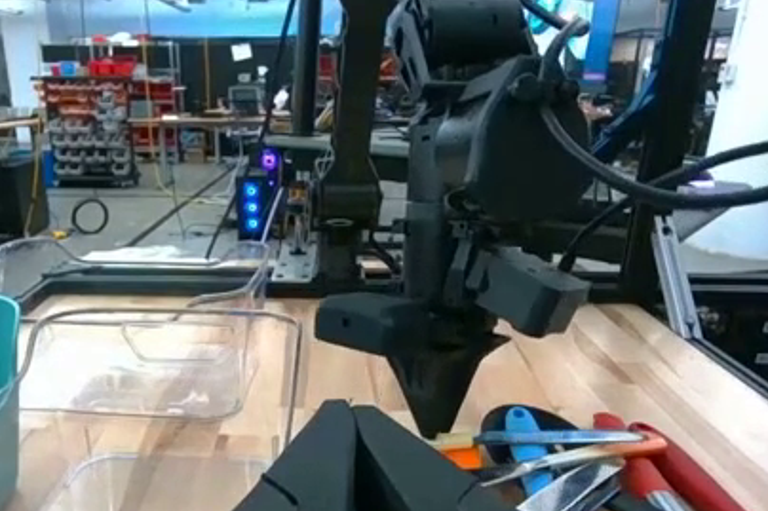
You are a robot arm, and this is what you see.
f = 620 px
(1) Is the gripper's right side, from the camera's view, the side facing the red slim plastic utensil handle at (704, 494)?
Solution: yes
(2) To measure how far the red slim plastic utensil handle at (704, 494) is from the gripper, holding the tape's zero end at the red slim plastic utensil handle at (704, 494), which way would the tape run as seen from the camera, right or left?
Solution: left
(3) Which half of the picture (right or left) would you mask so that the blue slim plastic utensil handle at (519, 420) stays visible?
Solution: left
